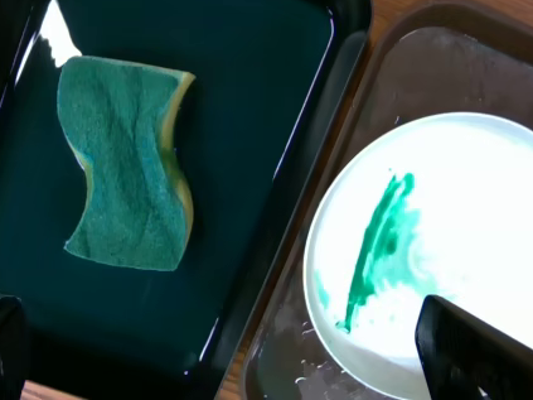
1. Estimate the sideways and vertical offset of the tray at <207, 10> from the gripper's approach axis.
0.4 inches left / 2.1 inches up.
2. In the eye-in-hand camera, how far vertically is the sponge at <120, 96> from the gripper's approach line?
0.6 inches up.
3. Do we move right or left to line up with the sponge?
Left.
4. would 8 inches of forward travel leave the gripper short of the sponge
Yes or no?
No.
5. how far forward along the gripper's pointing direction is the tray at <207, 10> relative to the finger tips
Approximately 7.5 inches.
